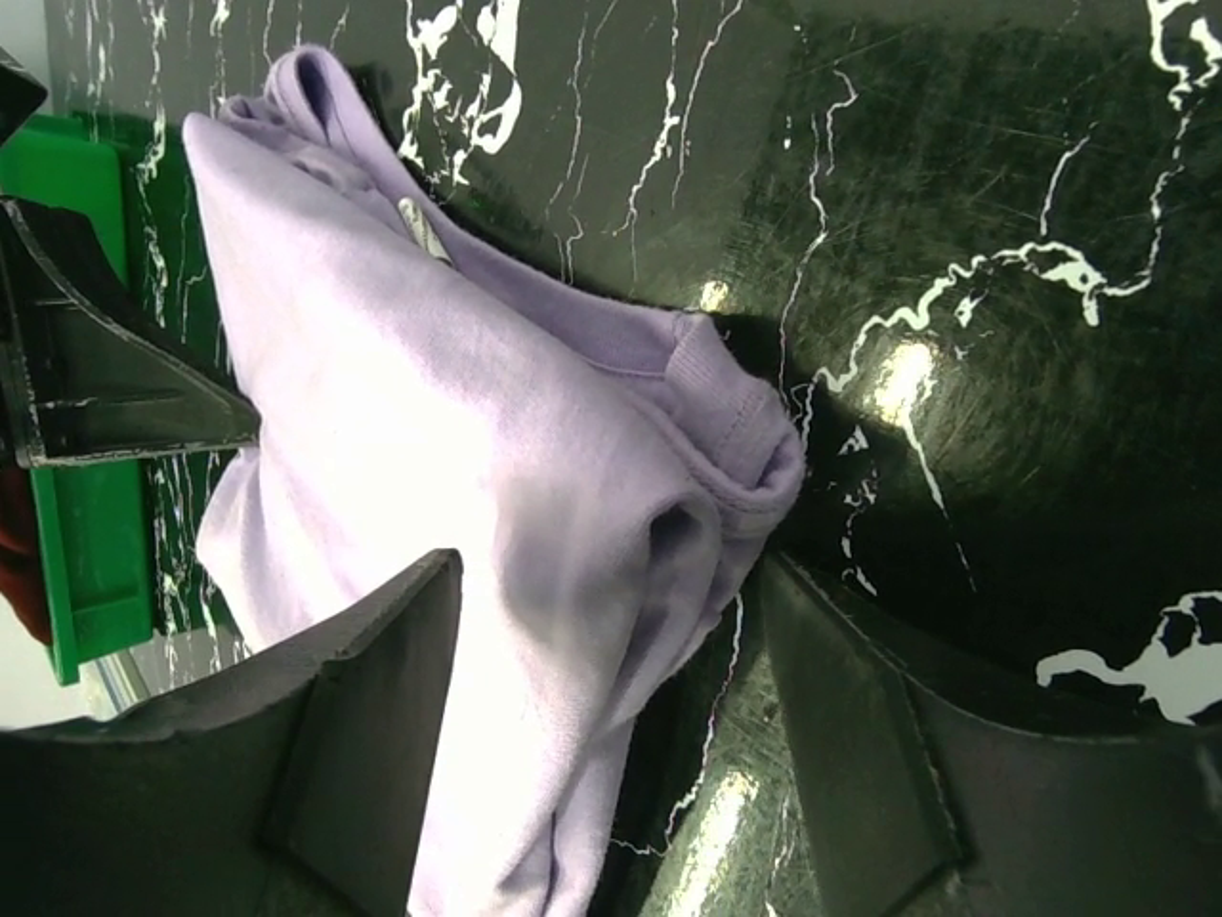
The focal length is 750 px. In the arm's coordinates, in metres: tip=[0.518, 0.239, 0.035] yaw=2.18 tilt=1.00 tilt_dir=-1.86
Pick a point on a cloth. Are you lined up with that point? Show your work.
Cloth: at (569, 438)
Where the gripper would land if lowered straight down: (609, 564)
Gap right in the image ≈ 0.001 m
Gap up in the image ≈ 0.026 m
Image right, in the arm's axes = (cos(yaw), sin(yaw)) = (cos(2.18), sin(2.18)) = (-0.572, 0.820)
Image up, in the arm's axes = (-sin(yaw), cos(yaw)) = (-0.820, -0.572)
Move = gap right × image right + gap up × image up = 0.001 × (-0.572, 0.820) + 0.026 × (-0.820, -0.572) = (-0.022, -0.014) m
Goal = tip + move = (0.518, 0.239) + (-0.022, -0.014) = (0.496, 0.225) m
Length of the move = √((-0.022)² + (-0.014)²) = 0.026 m
Lined up (within 0.02 m)? 0.026 ≥ 0.02, so no
